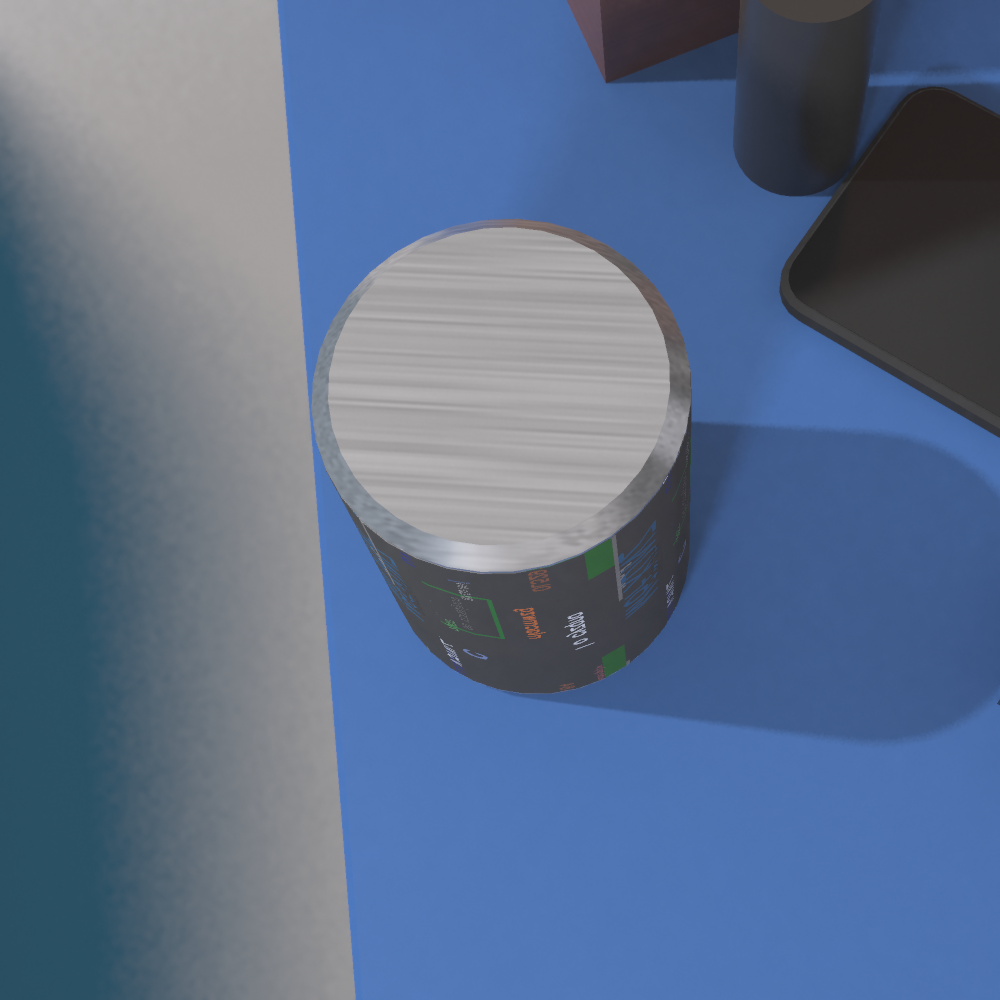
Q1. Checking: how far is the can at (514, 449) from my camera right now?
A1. 34.5 centimeters

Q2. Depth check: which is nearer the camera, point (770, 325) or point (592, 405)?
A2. Point (592, 405)

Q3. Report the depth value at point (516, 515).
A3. 34.0 centimeters

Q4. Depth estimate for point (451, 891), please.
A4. 42.8 centimeters

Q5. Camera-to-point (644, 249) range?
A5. 47.7 centimeters

